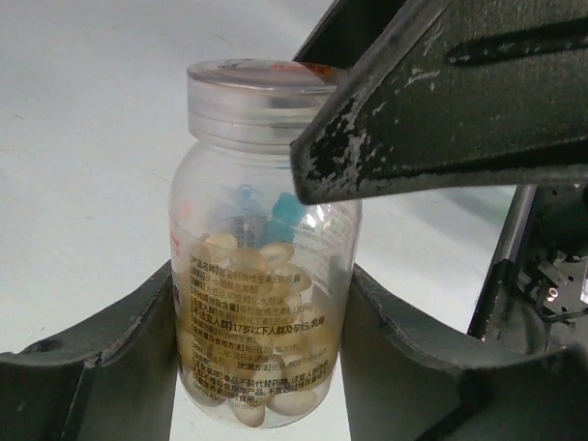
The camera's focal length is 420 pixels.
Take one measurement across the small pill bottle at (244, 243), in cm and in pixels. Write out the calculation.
Physical span ≈ 4.6 cm
Edge pixels: (171, 243), (355, 243)
Apparent span = 355 - 171 = 184 px
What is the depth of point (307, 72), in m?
0.099
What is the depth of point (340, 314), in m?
0.113
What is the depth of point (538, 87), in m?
0.072
